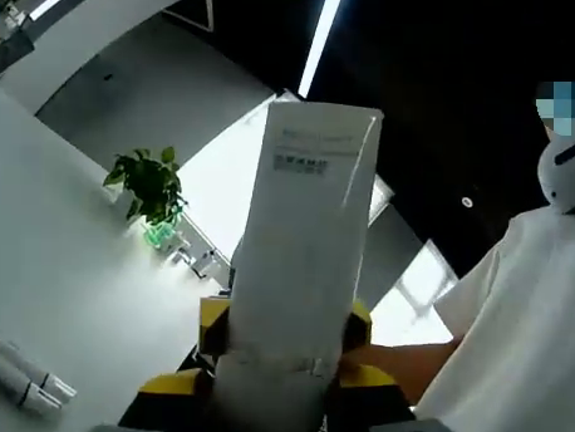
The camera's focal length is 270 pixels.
Report the depth value at pixel (x=155, y=107). I need it in cm. Tell me briefly.

The distance from the camera to pixel (x=155, y=107) is 249.6cm.

Say how much deeper pixel (x=376, y=314) sits than pixel (x=348, y=140). I need it in cm. Tell me briefly.

The camera's distance to pixel (x=376, y=314) is greater than its distance to pixel (x=348, y=140) by 248.4cm.

Of pixel (x=132, y=186) and pixel (x=176, y=25), is the latter farther from the camera? Write 1 for yes and 0 for no.

1

Length of the straight line joining pixel (x=111, y=226) and pixel (x=158, y=295) in cm? Tell me briefly.

Measured in 3D, the distance from pixel (x=111, y=226) to pixel (x=158, y=295) is 32.8cm.

Taking depth into account, what's the distance between pixel (x=176, y=25) and pixel (x=132, y=186) in cm? Tell me briefly.

Straight-line distance, pixel (x=176, y=25) to pixel (x=132, y=186): 321.8cm.

What distance separates pixel (x=111, y=226) from the camera in cm? Tell me briefly.

From the lens, pixel (x=111, y=226) is about 80.0cm away.

please estimate depth for pixel (x=158, y=295)
I need it in cm. Tell me briefly.

Pixel (x=158, y=295) appears at a camera distance of 72.1cm.

how far is pixel (x=376, y=314) from pixel (x=155, y=107) in real life
I need it in cm. Tell me briefly.

The distance of pixel (x=155, y=107) from pixel (x=376, y=314) is about 328.6cm.

